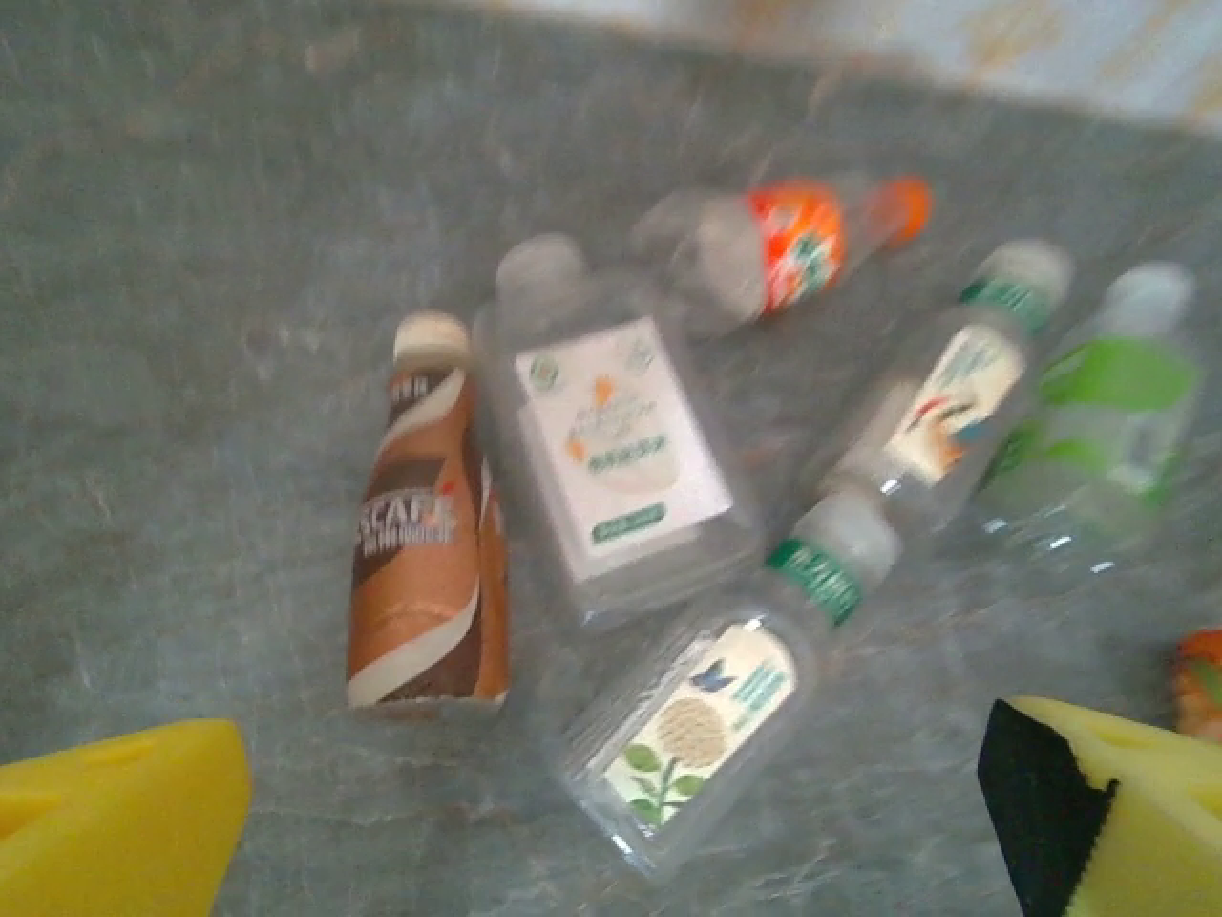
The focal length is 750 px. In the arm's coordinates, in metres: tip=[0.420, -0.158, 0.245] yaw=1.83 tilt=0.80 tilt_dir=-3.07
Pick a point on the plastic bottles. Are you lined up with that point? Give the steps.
Plastic bottles: at (631, 459)
Where the gripper would land, going straight down: (513, 723)
Gap right in the picture ≈ 0.040 m
Gap up in the picture ≈ 0.098 m
Picture right, in the arm's axes = (cos(yaw), sin(yaw)) = (cos(1.83), sin(1.83)) = (-0.256, 0.967)
Picture up, in the arm's axes = (-sin(yaw), cos(yaw)) = (-0.967, -0.256)
Move = gap right * picture right + gap up * picture up = 0.040 * (-0.256, 0.967) + 0.098 * (-0.967, -0.256) = (-0.105, 0.014) m
Target = tip + move = (0.420, -0.158) + (-0.105, 0.014) = (0.315, -0.144) m
Distance to move = sqrt((-0.105)^2 + 0.014^2) = 0.106 m
Lined up (within 0.02 m)? 0.106 >= 0.02, so no
